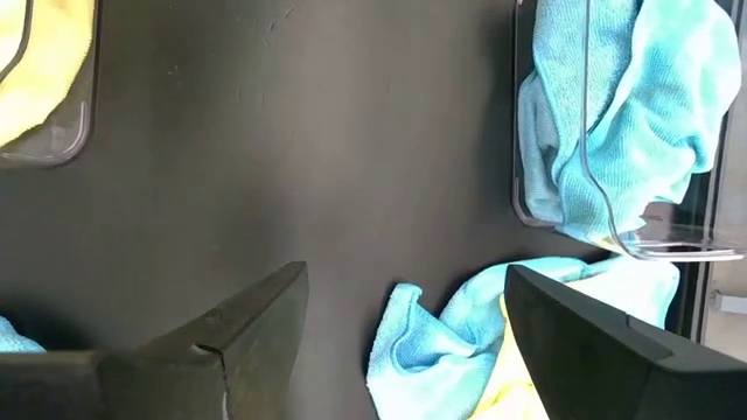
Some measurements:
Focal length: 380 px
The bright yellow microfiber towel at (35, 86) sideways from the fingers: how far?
20.0 cm to the left.
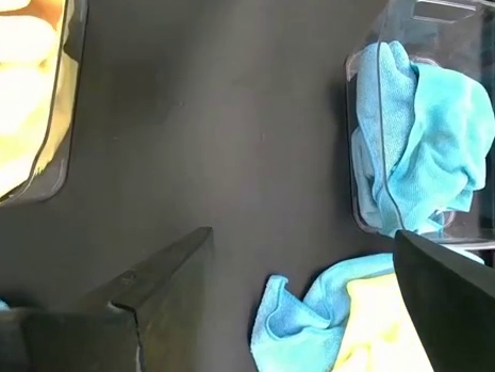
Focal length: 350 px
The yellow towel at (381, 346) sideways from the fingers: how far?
9.9 cm to the right.
